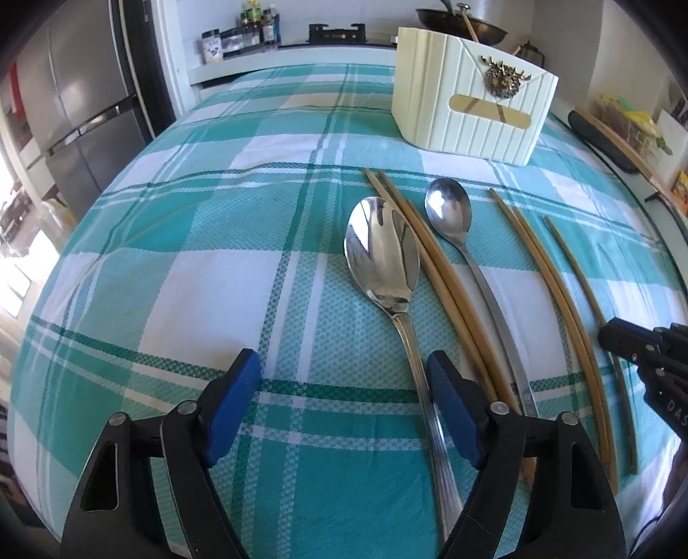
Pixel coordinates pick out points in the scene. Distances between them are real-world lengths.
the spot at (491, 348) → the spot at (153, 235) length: 24 centimeters
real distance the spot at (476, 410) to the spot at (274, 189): 19 centimeters
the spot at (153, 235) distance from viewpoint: 17 centimeters
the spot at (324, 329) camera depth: 13 centimeters
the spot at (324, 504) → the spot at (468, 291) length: 13 centimeters
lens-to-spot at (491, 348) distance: 12 centimeters
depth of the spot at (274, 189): 19 centimeters
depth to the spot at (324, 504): 8 centimeters
